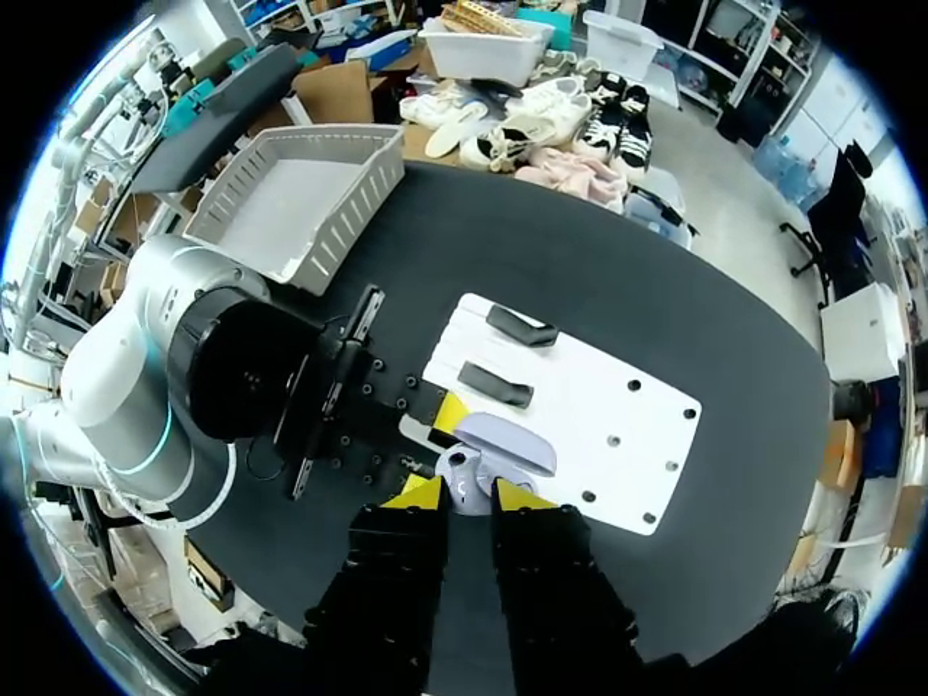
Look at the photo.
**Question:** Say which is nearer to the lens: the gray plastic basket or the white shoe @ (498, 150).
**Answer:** the gray plastic basket

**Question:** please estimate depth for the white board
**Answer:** 276 millimetres

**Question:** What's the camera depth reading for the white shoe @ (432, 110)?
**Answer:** 648 millimetres

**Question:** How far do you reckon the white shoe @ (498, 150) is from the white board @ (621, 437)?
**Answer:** 656 millimetres

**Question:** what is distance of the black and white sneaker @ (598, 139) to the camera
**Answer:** 580 millimetres

